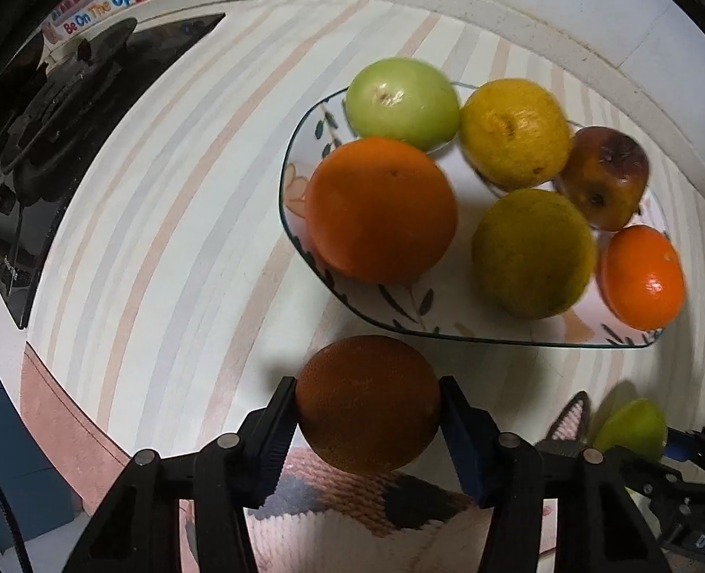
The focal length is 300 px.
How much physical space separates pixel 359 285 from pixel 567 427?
15.4 centimetres

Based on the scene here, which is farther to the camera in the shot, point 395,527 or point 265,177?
point 265,177

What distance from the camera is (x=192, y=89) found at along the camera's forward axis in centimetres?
19.2

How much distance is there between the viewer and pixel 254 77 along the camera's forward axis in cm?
19.1

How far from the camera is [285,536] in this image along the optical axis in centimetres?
12.3

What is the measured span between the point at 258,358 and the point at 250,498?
91mm

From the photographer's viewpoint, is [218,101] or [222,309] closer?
[222,309]

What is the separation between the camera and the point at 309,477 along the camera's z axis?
132 mm

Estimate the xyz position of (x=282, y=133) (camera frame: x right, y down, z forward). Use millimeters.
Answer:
(-46, -100, 176)

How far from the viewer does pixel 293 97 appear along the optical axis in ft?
0.603

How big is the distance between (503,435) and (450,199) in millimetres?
86

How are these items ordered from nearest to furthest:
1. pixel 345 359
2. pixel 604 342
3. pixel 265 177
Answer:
pixel 345 359, pixel 604 342, pixel 265 177

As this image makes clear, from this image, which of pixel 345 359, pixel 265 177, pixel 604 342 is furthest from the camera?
pixel 265 177

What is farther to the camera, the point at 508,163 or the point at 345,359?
the point at 508,163

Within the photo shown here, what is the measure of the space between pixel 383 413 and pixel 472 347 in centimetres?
7.9

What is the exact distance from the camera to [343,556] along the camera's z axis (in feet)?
0.392

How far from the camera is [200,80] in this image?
0.194m

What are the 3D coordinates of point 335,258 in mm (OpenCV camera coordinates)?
(-6, -10, 112)

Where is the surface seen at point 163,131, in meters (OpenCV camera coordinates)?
(-0.152, -0.126, 0.182)

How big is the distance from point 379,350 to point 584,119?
29.3 centimetres

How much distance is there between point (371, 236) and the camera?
103 millimetres

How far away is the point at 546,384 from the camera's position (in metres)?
0.140
